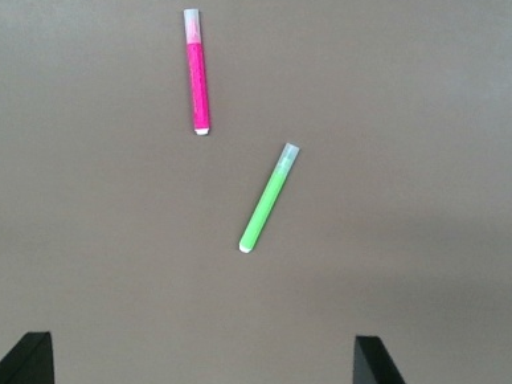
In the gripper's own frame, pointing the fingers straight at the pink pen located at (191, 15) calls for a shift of 4.0 centimetres to the left and 16.9 centimetres up.
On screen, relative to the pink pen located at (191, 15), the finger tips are lower.
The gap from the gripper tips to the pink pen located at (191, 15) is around 43.2 centimetres.
